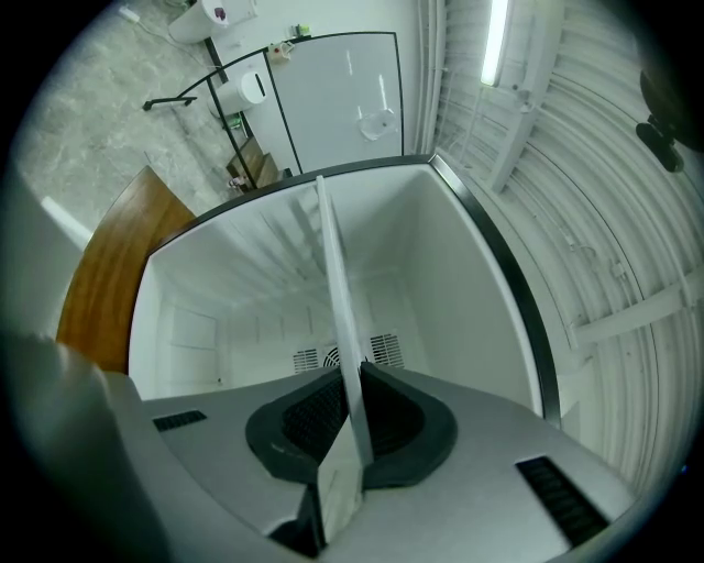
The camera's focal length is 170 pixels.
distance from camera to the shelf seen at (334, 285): 0.11 meters.
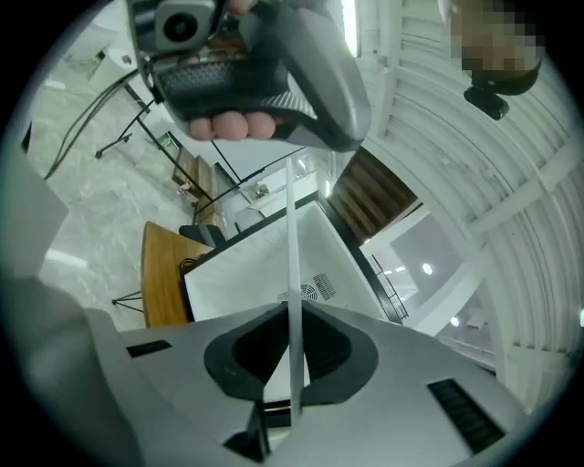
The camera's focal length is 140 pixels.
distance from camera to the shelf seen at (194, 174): 1.79 meters.
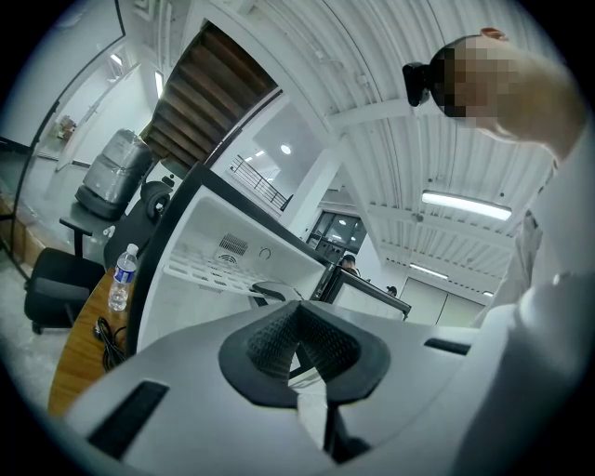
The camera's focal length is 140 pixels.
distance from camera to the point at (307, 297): 0.39 meters.
